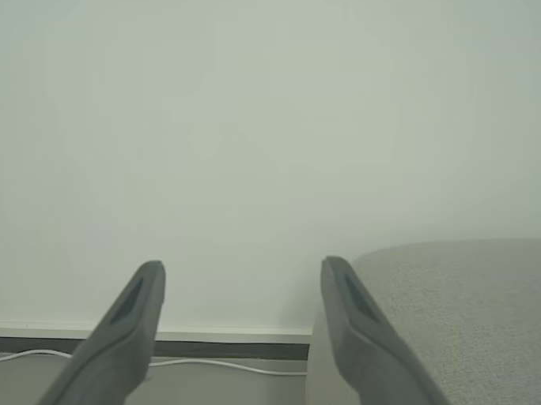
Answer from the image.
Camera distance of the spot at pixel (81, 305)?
In camera coordinates, the spot at pixel (81, 305) has a depth of 67 cm.
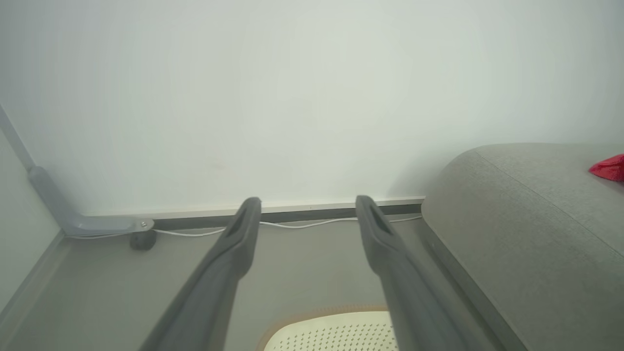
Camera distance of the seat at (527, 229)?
In camera coordinates, the seat at (527, 229) has a depth of 41 cm.
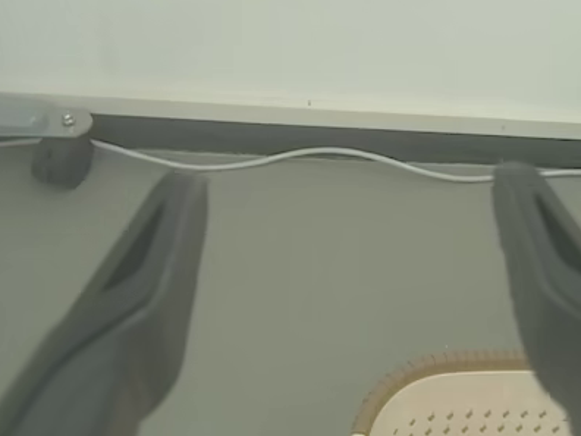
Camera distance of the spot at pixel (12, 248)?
In camera coordinates, the spot at pixel (12, 248) has a depth of 73 cm.
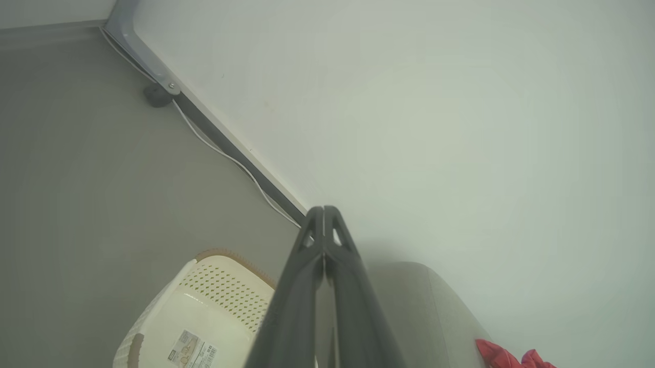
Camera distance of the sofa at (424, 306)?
In camera coordinates, the sofa at (424, 306) has a depth of 61 cm.
